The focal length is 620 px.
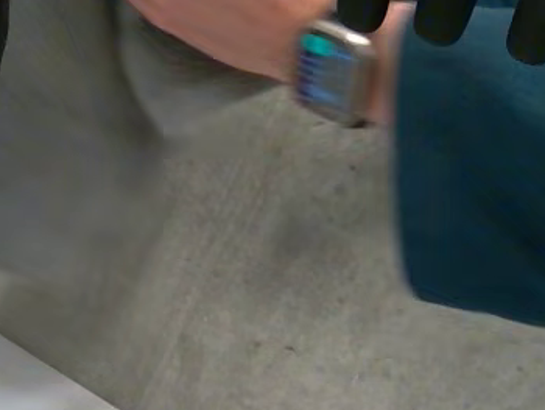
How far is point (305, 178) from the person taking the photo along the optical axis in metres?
0.699

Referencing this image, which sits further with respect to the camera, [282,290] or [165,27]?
[282,290]

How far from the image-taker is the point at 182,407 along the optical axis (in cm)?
71.8

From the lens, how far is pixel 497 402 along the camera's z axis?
0.628m

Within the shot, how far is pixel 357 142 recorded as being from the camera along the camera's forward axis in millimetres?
686

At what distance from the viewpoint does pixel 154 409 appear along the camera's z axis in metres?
0.726

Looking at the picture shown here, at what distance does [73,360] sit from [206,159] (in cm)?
30.4

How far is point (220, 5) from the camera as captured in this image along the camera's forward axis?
29.4cm

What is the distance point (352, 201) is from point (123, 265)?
0.290 meters

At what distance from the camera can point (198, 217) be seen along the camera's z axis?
28.71 inches

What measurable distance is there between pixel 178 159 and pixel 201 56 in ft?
1.342

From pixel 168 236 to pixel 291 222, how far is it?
152 millimetres

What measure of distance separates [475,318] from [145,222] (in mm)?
394

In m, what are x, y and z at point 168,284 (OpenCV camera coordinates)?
(-0.124, 0.096, 0.733)

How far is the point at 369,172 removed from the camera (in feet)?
2.232

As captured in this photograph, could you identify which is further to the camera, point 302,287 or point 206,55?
point 302,287

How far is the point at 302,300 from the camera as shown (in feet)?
2.262

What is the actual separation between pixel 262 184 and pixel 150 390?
282 millimetres

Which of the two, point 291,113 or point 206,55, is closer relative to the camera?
point 206,55

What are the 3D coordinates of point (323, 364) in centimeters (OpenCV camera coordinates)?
(5.6, 17.7, 67.8)

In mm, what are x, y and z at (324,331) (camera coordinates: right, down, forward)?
(58, 141, 681)
